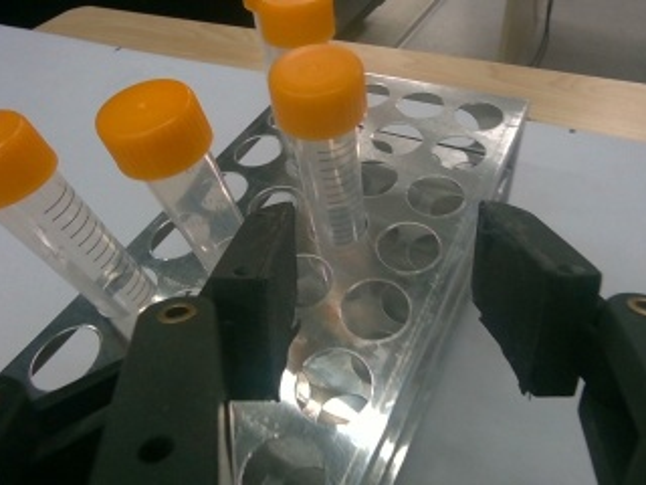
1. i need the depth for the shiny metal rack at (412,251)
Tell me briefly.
Approximately 12.8 centimeters.
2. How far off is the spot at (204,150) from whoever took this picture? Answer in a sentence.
The spot at (204,150) sits about 9.6 centimeters away.
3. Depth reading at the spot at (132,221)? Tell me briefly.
26.7 centimeters or so.
